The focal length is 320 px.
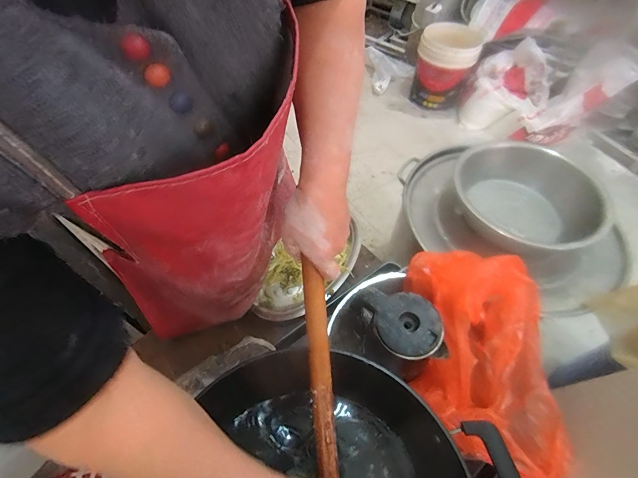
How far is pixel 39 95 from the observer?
136 millimetres

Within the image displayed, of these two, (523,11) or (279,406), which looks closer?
(279,406)

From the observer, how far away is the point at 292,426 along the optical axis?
0.484 meters

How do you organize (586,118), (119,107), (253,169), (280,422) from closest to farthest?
(119,107)
(253,169)
(280,422)
(586,118)

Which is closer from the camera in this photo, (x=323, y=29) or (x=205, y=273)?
(x=323, y=29)

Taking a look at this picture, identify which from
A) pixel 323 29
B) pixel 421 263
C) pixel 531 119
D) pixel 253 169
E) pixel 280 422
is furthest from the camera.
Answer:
pixel 531 119

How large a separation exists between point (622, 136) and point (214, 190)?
2070mm

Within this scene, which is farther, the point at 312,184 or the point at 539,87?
the point at 539,87

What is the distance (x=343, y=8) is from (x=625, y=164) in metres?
1.800

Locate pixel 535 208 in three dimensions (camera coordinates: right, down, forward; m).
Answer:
(0.547, -0.078, 0.813)

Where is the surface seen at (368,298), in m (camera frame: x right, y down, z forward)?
(0.082, 0.099, 0.535)

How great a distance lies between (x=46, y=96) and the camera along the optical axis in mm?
138

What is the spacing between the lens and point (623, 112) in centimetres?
153.0

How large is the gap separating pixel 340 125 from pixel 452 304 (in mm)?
345

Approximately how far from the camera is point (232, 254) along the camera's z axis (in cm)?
31.8

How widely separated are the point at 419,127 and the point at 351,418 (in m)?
1.498

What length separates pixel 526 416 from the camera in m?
0.437

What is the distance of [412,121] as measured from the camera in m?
1.657

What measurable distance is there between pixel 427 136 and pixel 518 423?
1419 mm

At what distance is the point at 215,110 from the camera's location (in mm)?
227

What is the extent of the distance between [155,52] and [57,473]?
109.2 centimetres

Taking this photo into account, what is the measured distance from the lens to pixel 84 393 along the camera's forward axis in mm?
225

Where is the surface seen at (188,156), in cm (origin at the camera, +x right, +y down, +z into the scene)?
(-9.0, -5.8, 22.3)
